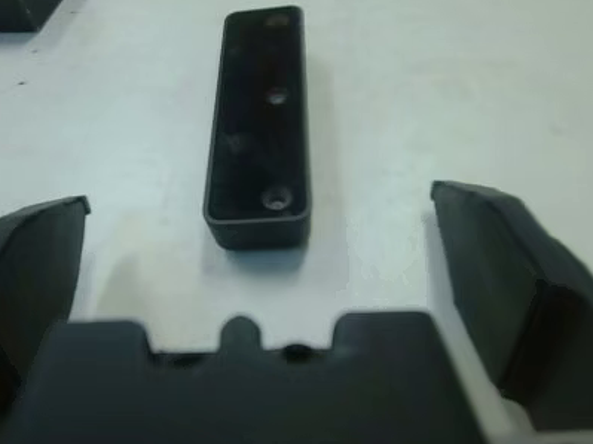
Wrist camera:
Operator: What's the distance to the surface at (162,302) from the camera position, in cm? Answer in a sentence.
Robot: Seen from the camera, the surface at (162,302) lies at a depth of 11.2 cm.
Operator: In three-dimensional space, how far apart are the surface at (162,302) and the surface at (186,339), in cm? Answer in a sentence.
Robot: Between the surface at (162,302) and the surface at (186,339), the distance is 1.2 cm.
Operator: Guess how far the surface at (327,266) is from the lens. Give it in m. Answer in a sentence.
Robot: Measured from the camera, the surface at (327,266) is 0.117 m away.
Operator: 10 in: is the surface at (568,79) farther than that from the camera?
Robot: No
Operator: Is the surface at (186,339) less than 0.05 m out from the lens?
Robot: No
